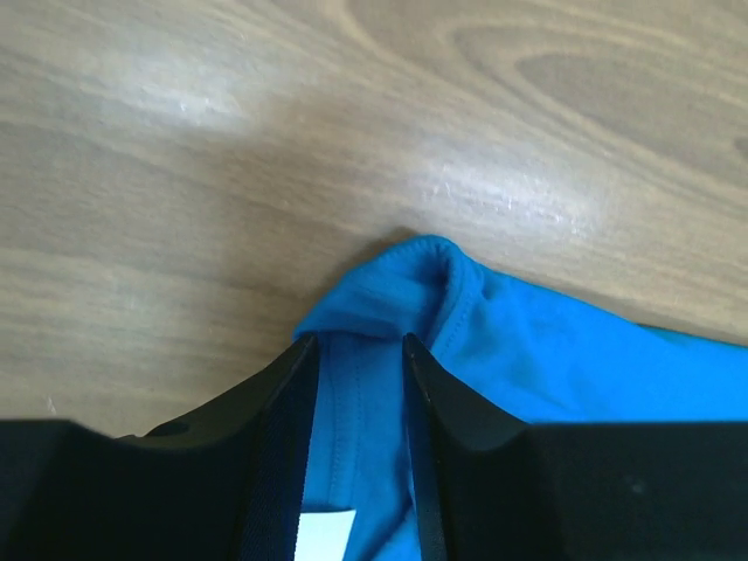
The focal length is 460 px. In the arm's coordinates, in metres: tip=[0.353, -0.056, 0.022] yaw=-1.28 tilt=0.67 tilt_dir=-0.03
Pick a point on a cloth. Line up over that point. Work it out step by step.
Cloth: at (546, 355)
Going straight down, the gripper lands at: (355, 339)
Offset right in the image: about 0.068 m
Offset up in the image: about -0.010 m
Image right, in the arm's axes = (cos(yaw), sin(yaw)) = (cos(-1.28), sin(-1.28)) = (0.287, -0.958)
Image up, in the arm's axes = (-sin(yaw), cos(yaw)) = (0.958, 0.287)
Move = offset right * image right + offset up * image up = 0.068 * (0.287, -0.958) + (-0.010) * (0.958, 0.287) = (0.010, -0.068) m
Target = tip + move = (0.353, -0.056) + (0.010, -0.068) = (0.363, -0.124) m
Distance to move = sqrt(0.010^2 + (-0.068)^2) = 0.069 m
Lined up already (within 0.02 m)? 0.069 >= 0.02, so no
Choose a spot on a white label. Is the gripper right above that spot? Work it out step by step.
White label: at (323, 531)
Going straight down, the gripper lands at: (355, 339)
Offset right in the image: about -0.013 m
Offset up in the image: about -0.072 m
Image right, in the arm's axes = (cos(yaw), sin(yaw)) = (cos(-1.28), sin(-1.28)) = (0.287, -0.958)
Image up, in the arm's axes = (-sin(yaw), cos(yaw)) = (0.958, 0.287)
Move = offset right * image right + offset up * image up = -0.013 * (0.287, -0.958) + (-0.072) * (0.958, 0.287) = (-0.073, -0.008) m
Target = tip + move = (0.353, -0.056) + (-0.073, -0.008) = (0.280, -0.064) m
Distance to move = sqrt((-0.073)^2 + (-0.008)^2) = 0.073 m
Lined up (within 0.02 m)? 0.073 >= 0.02, so no
